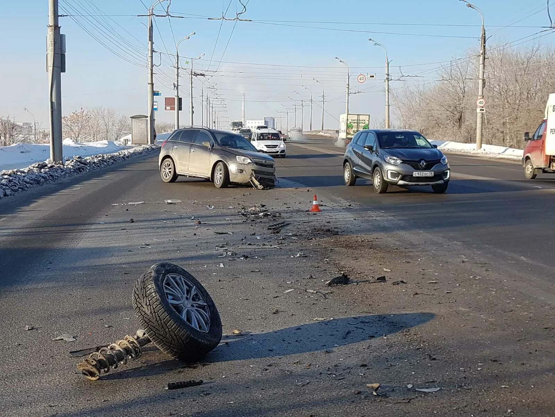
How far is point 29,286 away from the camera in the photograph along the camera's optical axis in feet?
22.0

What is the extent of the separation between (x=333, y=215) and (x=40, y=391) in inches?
351

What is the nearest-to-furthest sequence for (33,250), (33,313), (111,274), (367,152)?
1. (33,313)
2. (111,274)
3. (33,250)
4. (367,152)

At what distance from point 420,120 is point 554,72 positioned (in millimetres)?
26511

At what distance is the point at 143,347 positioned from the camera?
4766 millimetres

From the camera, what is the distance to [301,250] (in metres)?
8.84

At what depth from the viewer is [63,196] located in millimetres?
15672

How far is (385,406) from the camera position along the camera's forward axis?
3715 millimetres

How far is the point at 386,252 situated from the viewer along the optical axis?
862cm

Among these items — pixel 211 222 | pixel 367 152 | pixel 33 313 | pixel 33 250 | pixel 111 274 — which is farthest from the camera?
pixel 367 152

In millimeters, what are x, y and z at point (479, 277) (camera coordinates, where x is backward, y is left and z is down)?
(-7070, -2311, 790)

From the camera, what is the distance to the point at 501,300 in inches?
239

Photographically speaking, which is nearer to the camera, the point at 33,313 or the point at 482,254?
the point at 33,313

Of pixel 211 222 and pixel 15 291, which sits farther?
pixel 211 222

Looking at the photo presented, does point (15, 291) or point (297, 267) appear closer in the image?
point (15, 291)

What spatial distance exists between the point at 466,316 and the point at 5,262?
5670 millimetres

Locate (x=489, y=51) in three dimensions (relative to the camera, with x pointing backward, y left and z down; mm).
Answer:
(-59156, -20232, -14963)

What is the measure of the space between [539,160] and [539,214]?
26.6 ft

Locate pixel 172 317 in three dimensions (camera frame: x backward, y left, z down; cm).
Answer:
(-443, 75, 78)

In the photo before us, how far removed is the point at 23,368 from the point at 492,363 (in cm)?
333

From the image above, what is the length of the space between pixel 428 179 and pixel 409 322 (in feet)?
34.6

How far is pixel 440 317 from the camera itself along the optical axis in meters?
5.55

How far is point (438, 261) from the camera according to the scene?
7.97 m
